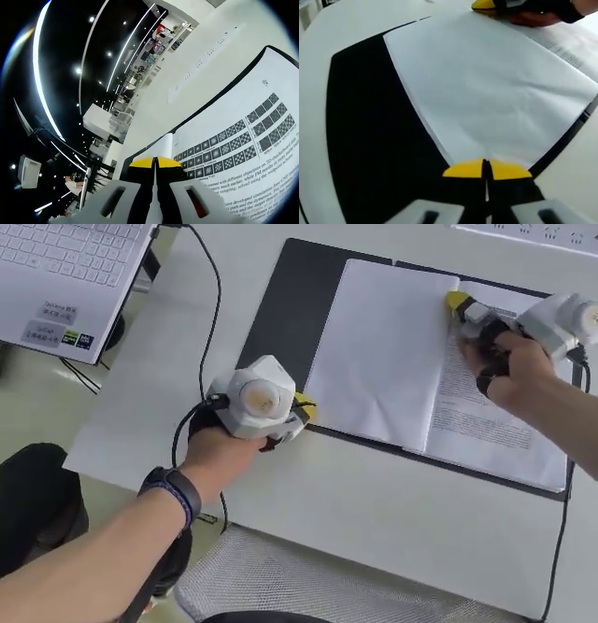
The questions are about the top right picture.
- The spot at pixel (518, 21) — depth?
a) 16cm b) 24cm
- b
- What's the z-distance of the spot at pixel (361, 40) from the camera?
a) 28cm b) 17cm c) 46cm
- a
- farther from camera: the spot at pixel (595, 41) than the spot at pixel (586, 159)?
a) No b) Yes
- b
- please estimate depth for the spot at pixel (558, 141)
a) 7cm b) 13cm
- b
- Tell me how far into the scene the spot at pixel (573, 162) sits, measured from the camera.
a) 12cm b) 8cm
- a
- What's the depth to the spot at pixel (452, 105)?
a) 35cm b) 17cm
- b
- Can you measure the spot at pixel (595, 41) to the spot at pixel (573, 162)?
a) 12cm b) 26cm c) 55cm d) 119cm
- b
